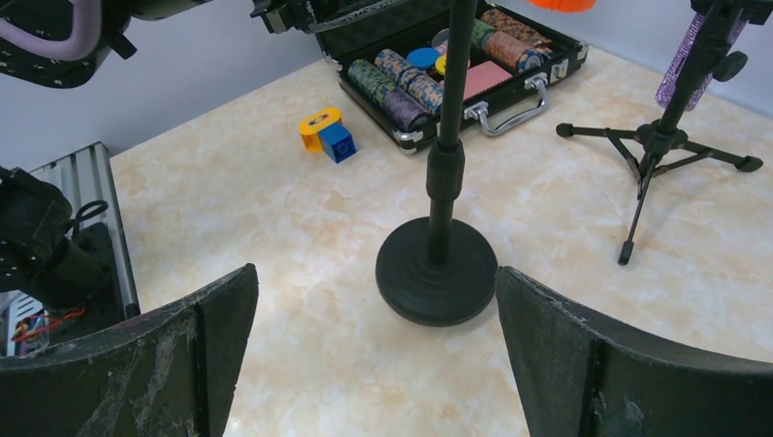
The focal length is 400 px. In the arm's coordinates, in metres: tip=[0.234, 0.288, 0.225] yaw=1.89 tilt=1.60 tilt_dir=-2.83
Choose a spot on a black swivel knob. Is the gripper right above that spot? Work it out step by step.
Black swivel knob: at (731, 64)
Spot straight below the gripper: (419, 427)
Error right in the image ≈ 0.254 m
Error up in the image ≈ 0.192 m
Image right, in the arm's axes = (cos(yaw), sin(yaw)) = (cos(1.89), sin(1.89)) = (-0.314, 0.949)
Image up, in the arm's axes = (-sin(yaw), cos(yaw)) = (-0.949, -0.314)
Move = error right × image right + error up × image up = 0.254 × (-0.314, 0.949) + 0.192 × (-0.949, -0.314) = (-0.262, 0.181) m
New position = tip + move = (0.234, 0.288) + (-0.262, 0.181) = (-0.028, 0.469) m
Distance to move = √((-0.262)² + 0.181²) = 0.318 m
Lined up (within 0.02 m)? 0.318 ≥ 0.02, so no
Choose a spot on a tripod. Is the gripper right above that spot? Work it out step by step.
Tripod: at (658, 136)
Spot straight below the gripper: (419, 427)
Error right in the image ≈ 0.243 m
Error up in the image ≈ 0.216 m
Image right, in the arm's axes = (cos(yaw), sin(yaw)) = (cos(1.89), sin(1.89)) = (-0.314, 0.949)
Image up, in the arm's axes = (-sin(yaw), cos(yaw)) = (-0.949, -0.314)
Move = error right × image right + error up × image up = 0.243 × (-0.314, 0.949) + 0.216 × (-0.949, -0.314) = (-0.281, 0.163) m
New position = tip + move = (0.234, 0.288) + (-0.281, 0.163) = (-0.047, 0.451) m
Distance to move = √((-0.281)² + 0.163²) = 0.325 m
Lined up (within 0.02 m)? 0.325 ≥ 0.02, so no
